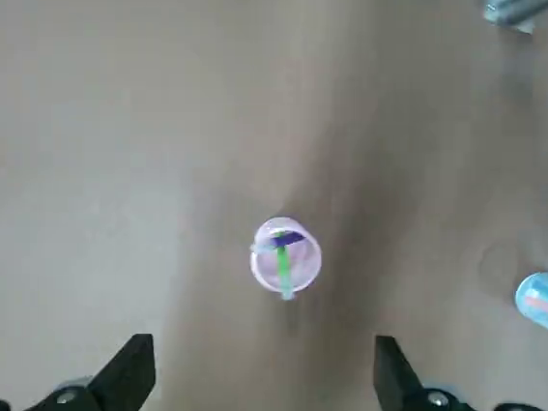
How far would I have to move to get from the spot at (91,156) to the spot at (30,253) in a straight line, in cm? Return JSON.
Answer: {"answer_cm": 17.7}
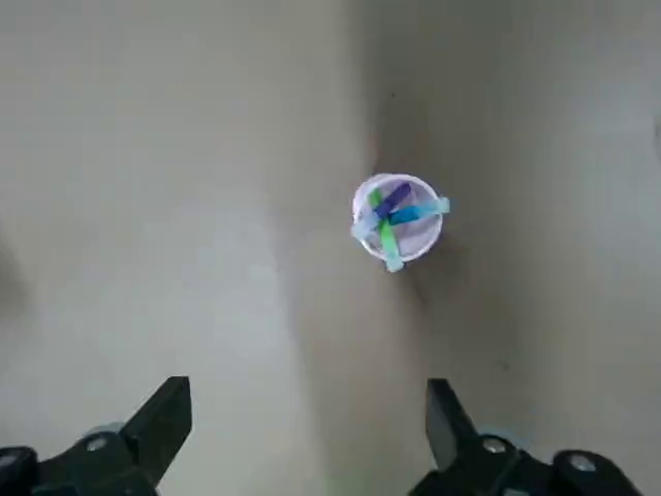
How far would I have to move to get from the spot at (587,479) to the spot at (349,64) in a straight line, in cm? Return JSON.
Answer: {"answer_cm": 46.2}
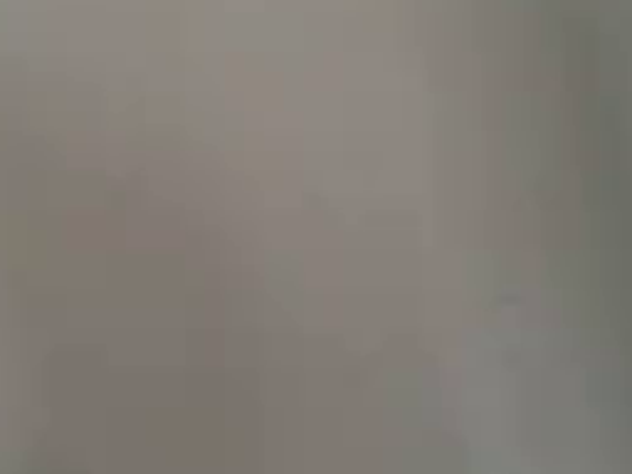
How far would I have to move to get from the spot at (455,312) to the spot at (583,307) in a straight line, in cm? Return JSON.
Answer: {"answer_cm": 6.3}
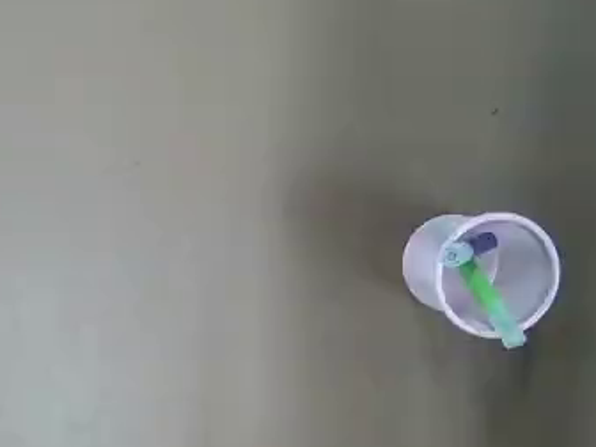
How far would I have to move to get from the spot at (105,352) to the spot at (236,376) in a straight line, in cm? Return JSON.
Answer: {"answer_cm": 11.6}
